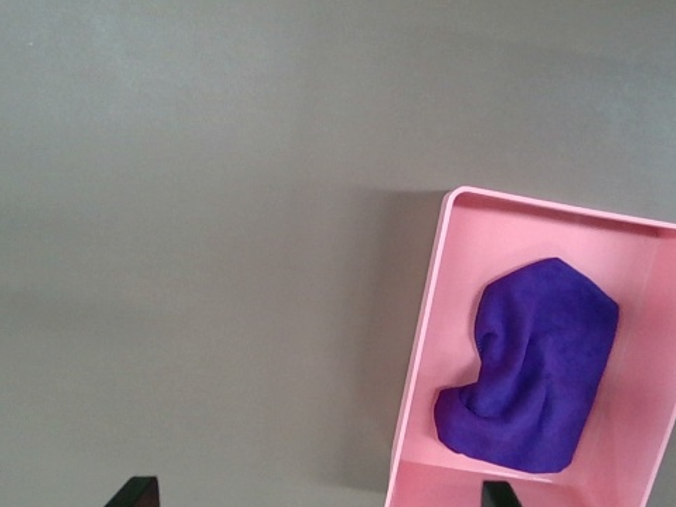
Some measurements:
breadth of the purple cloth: 0.136m
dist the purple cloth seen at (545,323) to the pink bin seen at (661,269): 0.123m
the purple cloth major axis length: 0.225m
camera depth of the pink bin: 0.536m
